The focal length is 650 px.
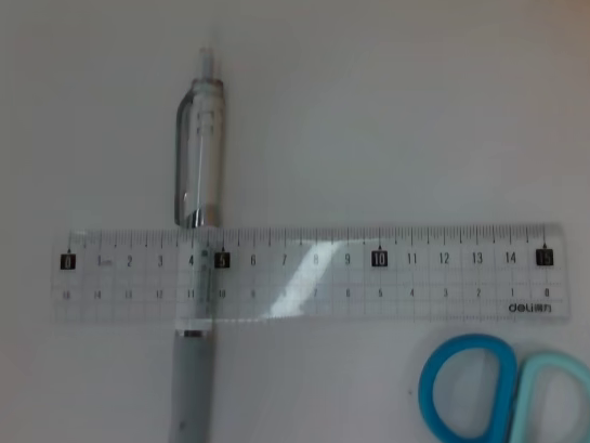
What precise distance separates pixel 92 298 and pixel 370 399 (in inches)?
3.90

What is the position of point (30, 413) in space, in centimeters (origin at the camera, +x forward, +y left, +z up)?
(22.4, 8.8, -6.4)

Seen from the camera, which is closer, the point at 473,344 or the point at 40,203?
the point at 473,344

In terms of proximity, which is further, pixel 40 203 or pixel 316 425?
pixel 40 203

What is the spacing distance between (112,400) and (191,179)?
0.077 meters

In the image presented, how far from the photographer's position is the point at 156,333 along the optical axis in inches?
8.58

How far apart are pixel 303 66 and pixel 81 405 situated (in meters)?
0.135

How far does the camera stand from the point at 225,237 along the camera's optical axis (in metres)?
0.218

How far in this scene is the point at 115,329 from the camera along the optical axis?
0.222m

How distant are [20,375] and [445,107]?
0.168 meters

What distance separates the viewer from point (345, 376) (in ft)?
0.667

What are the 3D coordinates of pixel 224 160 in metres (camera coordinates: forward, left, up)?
(0.223, 0.024, 0.021)

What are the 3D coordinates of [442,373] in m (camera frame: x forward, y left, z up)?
(0.199, -0.045, -0.046)

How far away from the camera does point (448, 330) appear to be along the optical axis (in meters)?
0.199

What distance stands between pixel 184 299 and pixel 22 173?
0.078m

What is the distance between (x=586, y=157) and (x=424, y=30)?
65 millimetres

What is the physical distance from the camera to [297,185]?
0.216 m

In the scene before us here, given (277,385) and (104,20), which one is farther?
(104,20)

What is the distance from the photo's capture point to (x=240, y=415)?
0.209 metres

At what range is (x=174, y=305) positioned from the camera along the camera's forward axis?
21.7cm

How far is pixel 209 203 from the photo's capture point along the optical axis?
219mm
